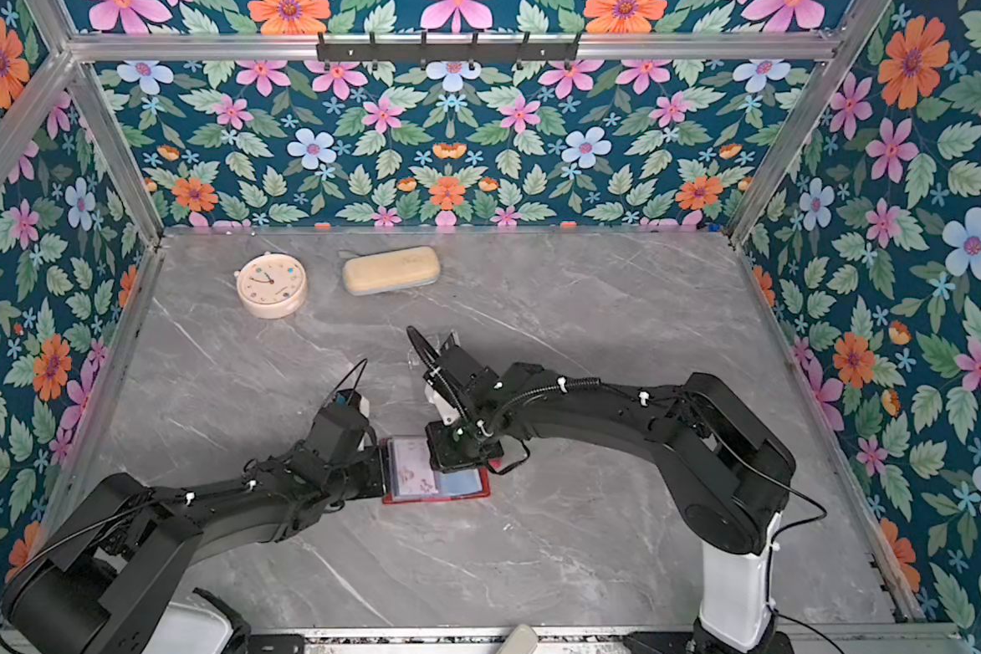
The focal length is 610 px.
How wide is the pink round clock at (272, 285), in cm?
12.8
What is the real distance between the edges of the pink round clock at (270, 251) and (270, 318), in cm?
13.3
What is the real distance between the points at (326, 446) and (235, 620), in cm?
20.2
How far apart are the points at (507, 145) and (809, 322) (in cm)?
61.2
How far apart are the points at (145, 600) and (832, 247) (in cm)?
108.1
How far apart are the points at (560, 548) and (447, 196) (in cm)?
66.5
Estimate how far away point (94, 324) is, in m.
1.082
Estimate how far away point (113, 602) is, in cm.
43.5
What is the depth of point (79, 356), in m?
1.038
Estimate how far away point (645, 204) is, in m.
1.228
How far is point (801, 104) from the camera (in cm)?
102.2
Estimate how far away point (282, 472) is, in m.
0.678
